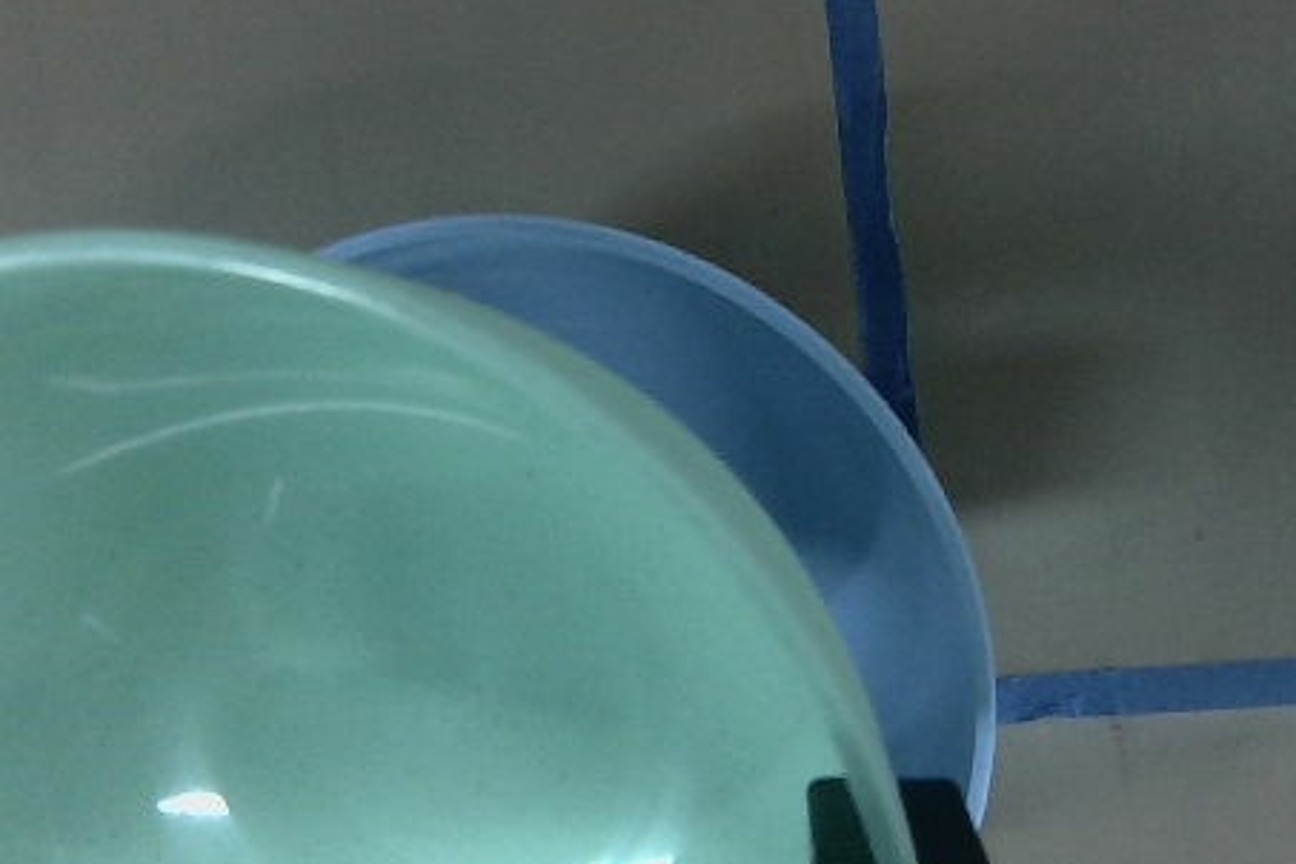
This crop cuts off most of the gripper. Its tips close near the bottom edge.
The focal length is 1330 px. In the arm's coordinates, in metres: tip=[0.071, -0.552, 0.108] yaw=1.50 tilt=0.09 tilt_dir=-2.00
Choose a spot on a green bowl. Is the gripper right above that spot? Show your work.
Green bowl: at (341, 682)
Spot straight below the gripper: (896, 690)
Gap right in the picture ≈ -0.071 m
Gap up in the picture ≈ 0.019 m
Picture right, in the arm's axes = (cos(yaw), sin(yaw)) = (cos(1.50), sin(1.50)) = (0.071, 0.997)
Picture up, in the arm's axes = (-sin(yaw), cos(yaw)) = (-0.997, 0.071)
Move = gap right × picture right + gap up × picture up = -0.071 × (0.071, 0.997) + 0.019 × (-0.997, 0.071) = (-0.024, -0.069) m
Target = tip + move = (0.071, -0.552) + (-0.024, -0.069) = (0.047, -0.621) m
Length of the move = √((-0.024)² + (-0.069)²) = 0.073 m
Lined up (within 0.02 m)? 0.073 ≥ 0.02, so no
